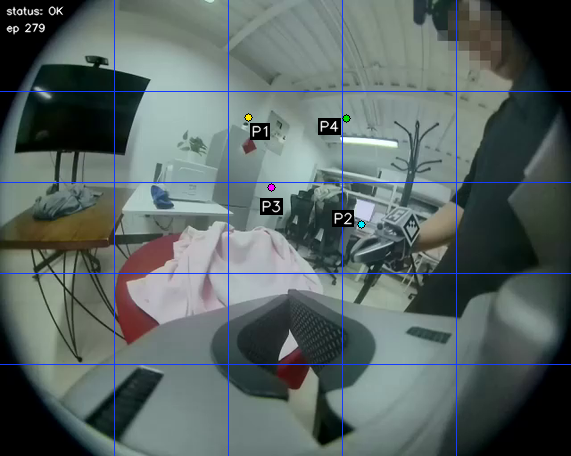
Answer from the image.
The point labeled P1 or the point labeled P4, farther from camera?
The point labeled P4.

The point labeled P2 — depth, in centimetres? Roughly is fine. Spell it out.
Two hundred eighteen centimetres.

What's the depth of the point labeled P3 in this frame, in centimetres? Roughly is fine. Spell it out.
Two hundred twenty centimetres.

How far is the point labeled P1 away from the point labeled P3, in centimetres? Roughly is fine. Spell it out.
One hundred twelve centimetres.

